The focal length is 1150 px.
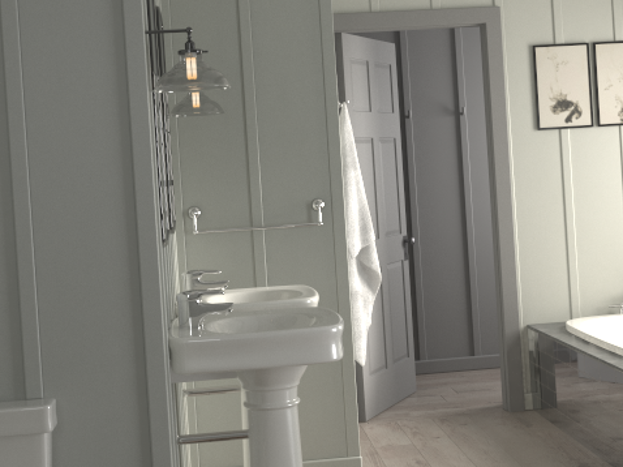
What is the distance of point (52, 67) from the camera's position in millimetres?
3248

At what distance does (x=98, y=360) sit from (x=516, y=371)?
11.3ft

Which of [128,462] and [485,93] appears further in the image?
[485,93]

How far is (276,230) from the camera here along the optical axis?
201 inches

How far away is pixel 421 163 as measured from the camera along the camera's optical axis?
7.50 metres

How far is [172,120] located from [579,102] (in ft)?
7.88

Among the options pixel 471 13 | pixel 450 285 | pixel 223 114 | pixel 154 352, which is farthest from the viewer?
pixel 450 285

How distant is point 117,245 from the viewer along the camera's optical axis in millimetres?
3288

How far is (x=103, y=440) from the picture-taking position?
3.31 m

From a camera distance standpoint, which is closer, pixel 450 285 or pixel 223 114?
pixel 223 114

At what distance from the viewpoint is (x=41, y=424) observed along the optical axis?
125 inches

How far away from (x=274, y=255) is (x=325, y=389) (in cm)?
64

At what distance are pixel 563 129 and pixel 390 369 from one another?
167 centimetres

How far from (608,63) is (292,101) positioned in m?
2.09

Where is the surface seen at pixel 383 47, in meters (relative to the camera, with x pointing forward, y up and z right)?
(6.70, 1.09, 0.43)

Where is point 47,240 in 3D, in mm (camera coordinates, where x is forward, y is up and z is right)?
(3271, -19, -743)

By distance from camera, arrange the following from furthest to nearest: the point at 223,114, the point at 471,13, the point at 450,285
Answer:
the point at 450,285 > the point at 471,13 > the point at 223,114

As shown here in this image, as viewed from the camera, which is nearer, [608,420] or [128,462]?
[128,462]

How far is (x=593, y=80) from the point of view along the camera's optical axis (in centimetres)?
624

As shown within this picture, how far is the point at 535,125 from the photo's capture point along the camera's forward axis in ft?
20.4

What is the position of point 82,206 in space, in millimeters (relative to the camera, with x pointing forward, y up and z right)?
(3274, 77, -646)

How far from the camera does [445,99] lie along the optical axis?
7492 millimetres

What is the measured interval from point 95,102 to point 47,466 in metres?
1.01
